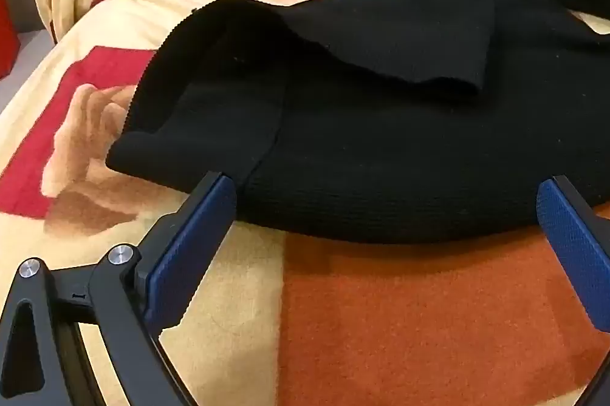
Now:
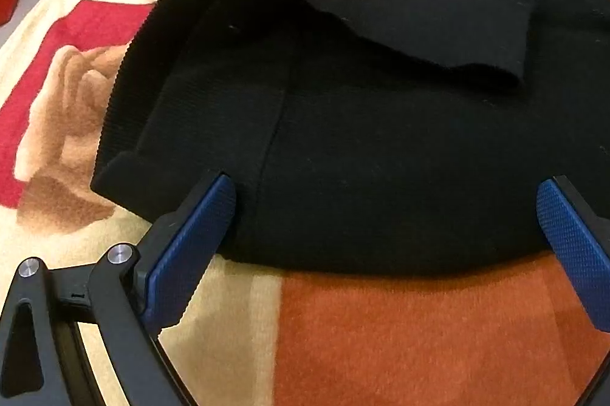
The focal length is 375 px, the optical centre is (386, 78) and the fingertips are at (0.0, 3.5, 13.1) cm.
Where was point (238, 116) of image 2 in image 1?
[240, 133]
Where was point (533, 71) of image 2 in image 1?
[496, 85]
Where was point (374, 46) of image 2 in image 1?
[353, 68]
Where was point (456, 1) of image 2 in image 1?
[422, 30]
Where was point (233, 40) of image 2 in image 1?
[236, 72]
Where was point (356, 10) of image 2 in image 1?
[337, 40]
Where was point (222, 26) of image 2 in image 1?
[225, 61]
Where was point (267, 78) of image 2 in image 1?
[262, 102]
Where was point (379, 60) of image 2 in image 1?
[359, 83]
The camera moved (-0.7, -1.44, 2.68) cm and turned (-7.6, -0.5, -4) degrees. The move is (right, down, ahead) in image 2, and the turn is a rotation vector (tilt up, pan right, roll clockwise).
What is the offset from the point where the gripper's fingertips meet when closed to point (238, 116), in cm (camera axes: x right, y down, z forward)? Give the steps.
In image 1: (240, 133)
Lens distortion: small
Corrected for the turn = (240, 133) rotated by (7.6, 0.5, 4) degrees = (243, 73)
Disparity in y = 73 - 116 = -43 px
Pixels from centre = 73 - 78 = -5 px
Depth = (focal length * move down - pixels from centre * move ahead) / disparity = (375 * (-1.44) - (-5) * 2.68) / (-43) = (-540 - (-13.4)) / (-43) = -526.6 / (-43) = 12.2 cm
Right of the camera: about -5.1 cm
Down from the camera: about 1.3 cm
From the fingertips = (right, down, depth) - fingertips = (-5.1, 1.3, 12.2) - (0.0, 3.5, 13.1) = (-5.1, -2.2, -0.9) cm
Between the fingers? no
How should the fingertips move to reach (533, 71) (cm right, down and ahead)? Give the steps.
In image 1: (496, 85)
Lens distortion: too large to triangulate
Estimated depth: about 16.5 cm
Right of the camera: about 6.8 cm
Down from the camera: about -0.3 cm
From the fingertips = (right, down, depth) - fingertips = (6.8, -0.3, 16.5) - (0.0, 3.5, 13.1) = (6.8, -3.8, 3.4) cm
Between the fingers? no
